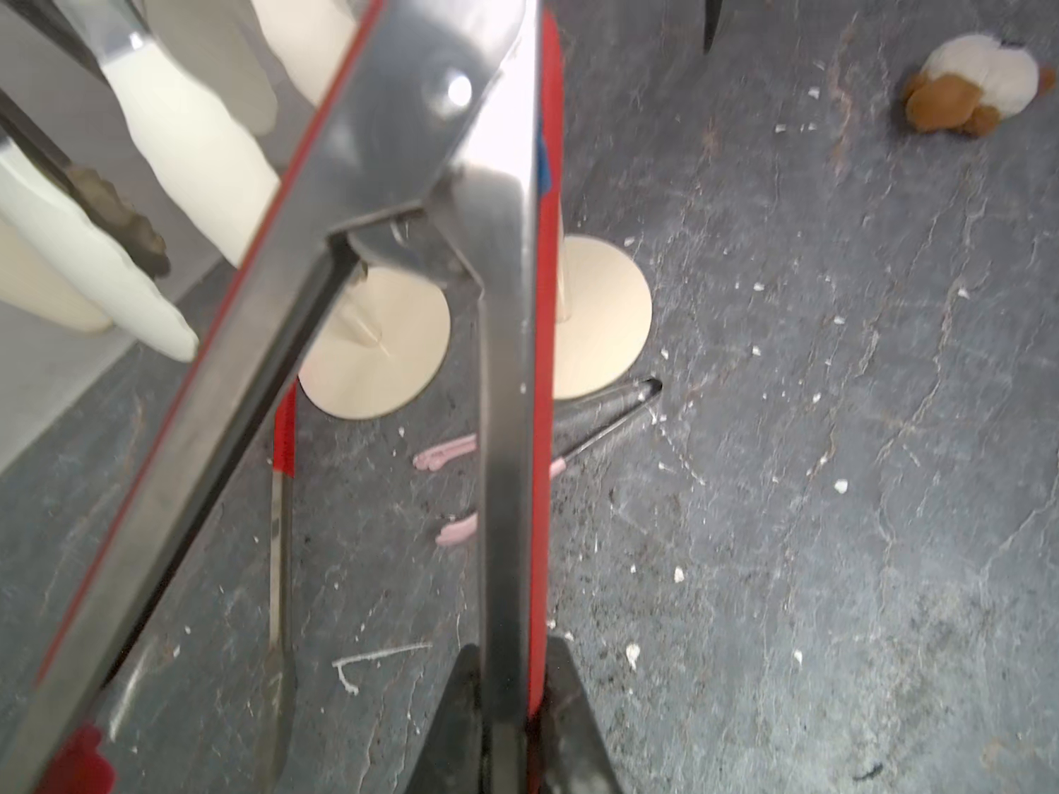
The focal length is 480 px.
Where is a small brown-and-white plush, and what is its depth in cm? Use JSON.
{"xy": [978, 83], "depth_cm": 34.2}
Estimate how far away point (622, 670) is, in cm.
28.1
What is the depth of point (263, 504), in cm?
37.1
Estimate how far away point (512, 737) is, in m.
0.07
